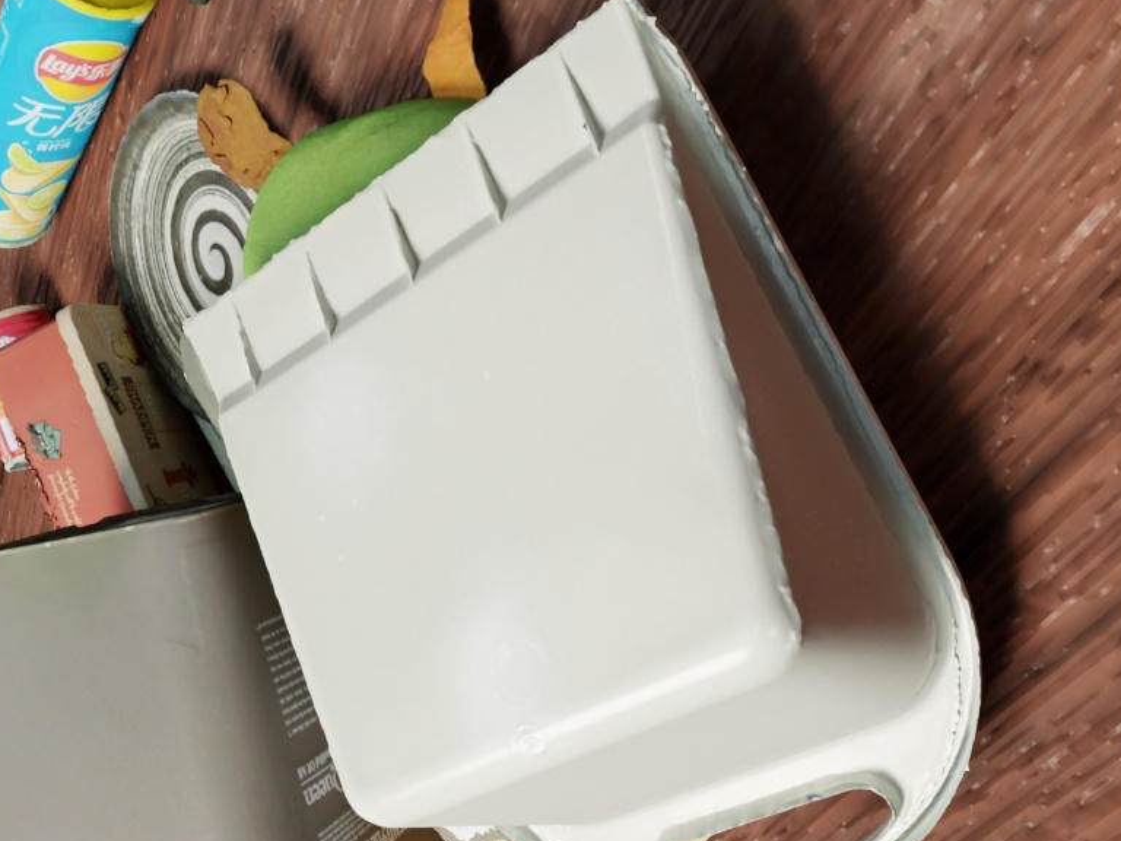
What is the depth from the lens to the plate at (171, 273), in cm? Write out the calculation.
Edges: (196, 94), (154, 366)
Physical size parallel to the image plane ≈ 14.6 cm
Apparent size = √((196 - 154)² + (366 - 94)²) = 275 px
Focal length ≈ 1340 px
Depth = focal length × physical size / apparent size = 1340 × 14.6 / 275 = 71.1 cm
